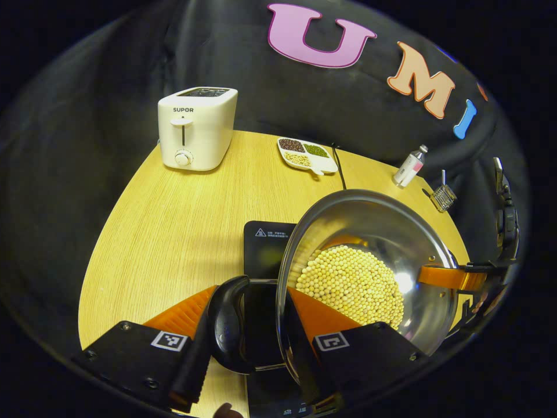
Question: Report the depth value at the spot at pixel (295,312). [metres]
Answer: 0.09

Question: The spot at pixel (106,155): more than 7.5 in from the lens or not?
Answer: Yes.

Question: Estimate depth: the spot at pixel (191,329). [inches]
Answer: 3

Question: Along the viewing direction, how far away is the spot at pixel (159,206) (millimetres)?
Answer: 265

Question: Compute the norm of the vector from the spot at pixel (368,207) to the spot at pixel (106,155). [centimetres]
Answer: 55

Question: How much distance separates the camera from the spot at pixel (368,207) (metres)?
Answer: 0.19

